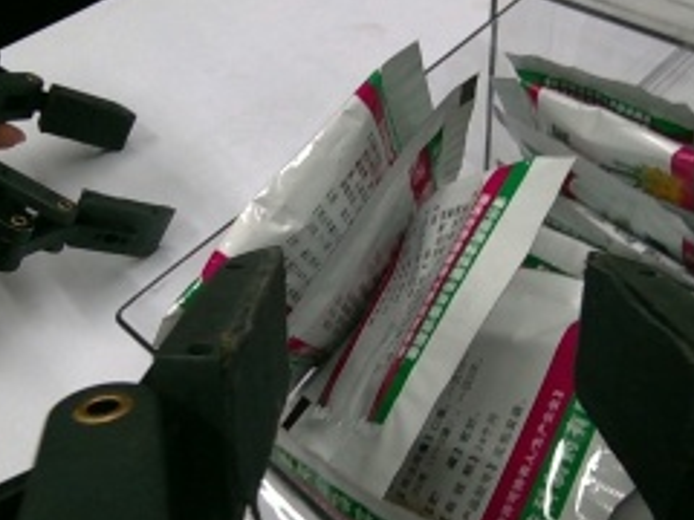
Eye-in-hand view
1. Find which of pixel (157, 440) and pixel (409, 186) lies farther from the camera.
pixel (409, 186)
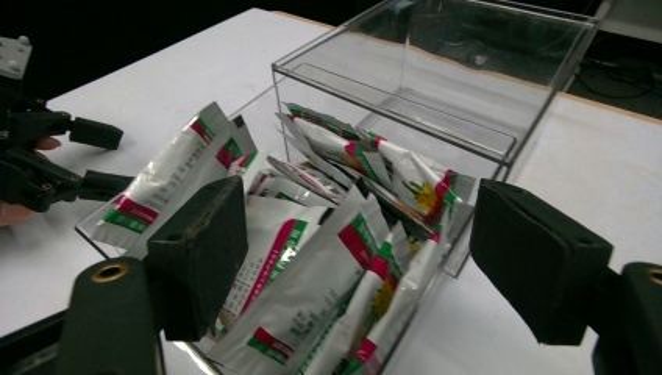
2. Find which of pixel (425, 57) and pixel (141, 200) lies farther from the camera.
pixel (425, 57)
